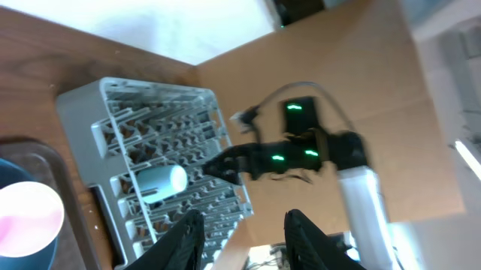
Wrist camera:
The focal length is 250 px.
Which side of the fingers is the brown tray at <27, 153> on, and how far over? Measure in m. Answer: 0.314 left
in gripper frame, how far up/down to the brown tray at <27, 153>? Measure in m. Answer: 0.107 down
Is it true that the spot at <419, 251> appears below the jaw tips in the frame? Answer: yes
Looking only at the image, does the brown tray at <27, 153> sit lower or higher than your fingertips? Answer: higher
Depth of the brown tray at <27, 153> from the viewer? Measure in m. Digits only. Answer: 0.353
